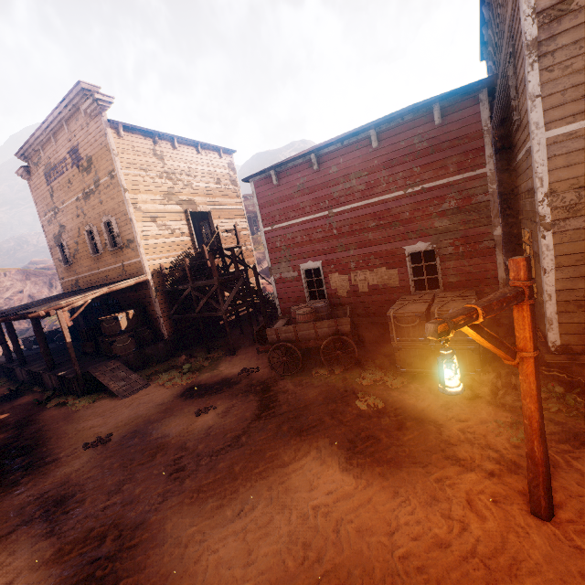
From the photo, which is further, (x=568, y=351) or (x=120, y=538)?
(x=568, y=351)

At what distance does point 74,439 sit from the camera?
8.33m

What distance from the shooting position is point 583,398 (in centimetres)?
568

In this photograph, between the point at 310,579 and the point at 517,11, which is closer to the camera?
the point at 310,579

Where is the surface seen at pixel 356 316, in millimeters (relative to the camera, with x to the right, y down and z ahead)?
(2362, 901, 10875)

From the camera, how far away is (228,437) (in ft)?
22.7

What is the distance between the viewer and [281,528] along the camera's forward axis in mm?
4344

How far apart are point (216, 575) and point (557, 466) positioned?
17.0ft

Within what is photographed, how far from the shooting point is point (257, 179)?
11.8m

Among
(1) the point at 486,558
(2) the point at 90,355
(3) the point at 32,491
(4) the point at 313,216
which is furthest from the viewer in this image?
(2) the point at 90,355

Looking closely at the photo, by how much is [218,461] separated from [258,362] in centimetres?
529

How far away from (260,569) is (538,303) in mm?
7265

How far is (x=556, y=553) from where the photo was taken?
3.37 m

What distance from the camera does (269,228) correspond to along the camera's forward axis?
12.0 m

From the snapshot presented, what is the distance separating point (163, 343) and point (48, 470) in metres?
7.37

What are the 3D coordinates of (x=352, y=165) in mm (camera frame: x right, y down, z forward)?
(1985, -4196, 9695)

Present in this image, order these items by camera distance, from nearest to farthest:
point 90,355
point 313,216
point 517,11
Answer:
point 517,11 < point 313,216 < point 90,355

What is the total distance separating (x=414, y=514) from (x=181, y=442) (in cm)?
534

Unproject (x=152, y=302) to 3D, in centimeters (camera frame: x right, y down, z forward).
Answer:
(-682, 47, 1421)

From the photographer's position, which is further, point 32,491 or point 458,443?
point 32,491

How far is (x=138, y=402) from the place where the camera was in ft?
32.6

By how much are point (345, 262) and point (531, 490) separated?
7.83 metres

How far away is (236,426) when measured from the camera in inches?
288
